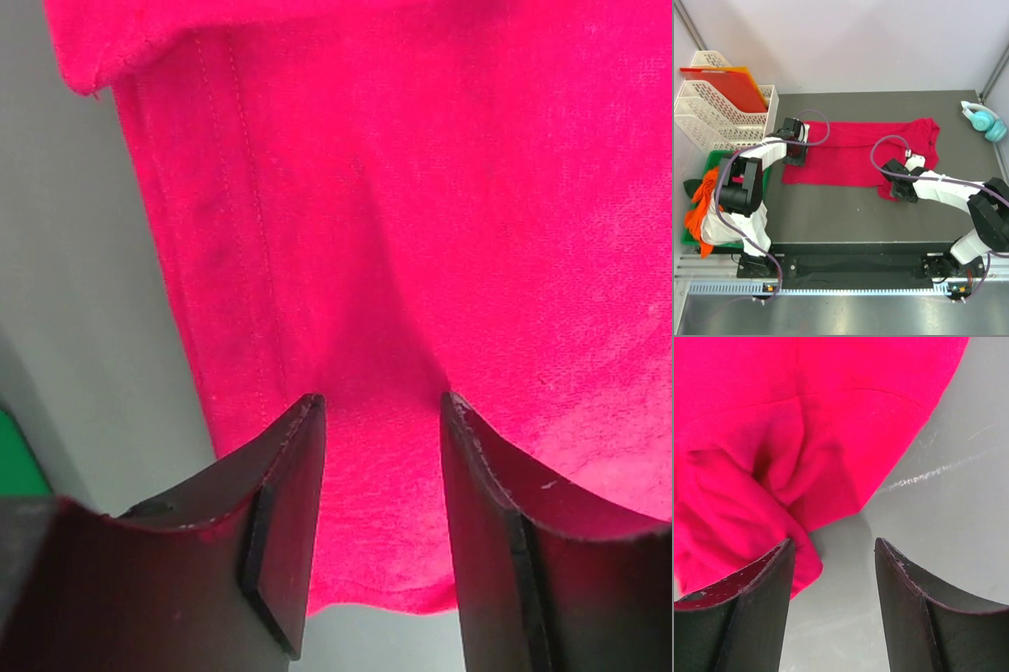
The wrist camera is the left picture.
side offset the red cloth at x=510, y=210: right: 0.03 m
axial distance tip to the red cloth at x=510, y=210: 0.02 m
